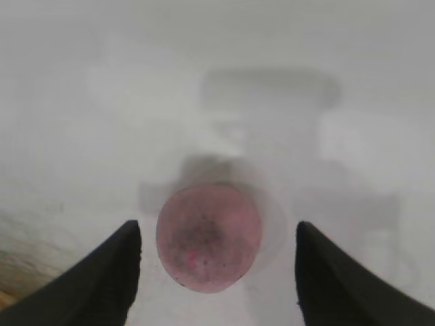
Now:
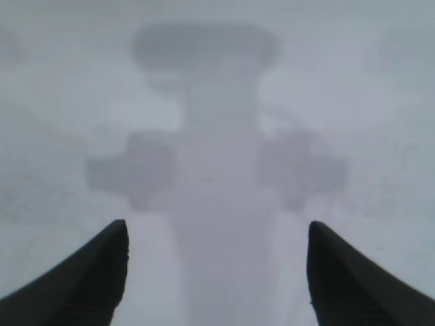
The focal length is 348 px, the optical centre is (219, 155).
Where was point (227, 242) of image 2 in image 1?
out of view
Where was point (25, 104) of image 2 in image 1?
[305, 190]
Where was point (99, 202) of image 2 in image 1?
hidden
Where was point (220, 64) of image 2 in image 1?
out of view
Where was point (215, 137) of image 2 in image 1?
out of view
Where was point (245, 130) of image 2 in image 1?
out of view
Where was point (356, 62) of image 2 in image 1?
out of view
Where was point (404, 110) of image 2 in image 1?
out of view
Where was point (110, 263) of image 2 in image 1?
on the gripper
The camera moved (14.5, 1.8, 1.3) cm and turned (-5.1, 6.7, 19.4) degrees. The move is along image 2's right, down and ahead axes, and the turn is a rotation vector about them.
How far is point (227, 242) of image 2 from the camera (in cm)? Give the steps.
In image 1: out of view, so can't triangulate
Depth by eye ≈ 22.7 cm
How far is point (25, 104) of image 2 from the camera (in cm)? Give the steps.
In image 1: (305, 190)
Lens distortion: small
Corrected for the turn = (305, 190) rotated by (5.1, -6.7, -19.4) degrees = (265, 136)
Shift in x = 265 - 25 = 240 px
Pixels from centre = 265 - 219 = 46 px
Depth = (focal length · move right - pixels from centre · move ahead) / shift = (348 · 14.5 - 46 · 1.3) / 240 = (5046 - 59.8) / 240 = 4986.2 / 240 = 20.8 cm
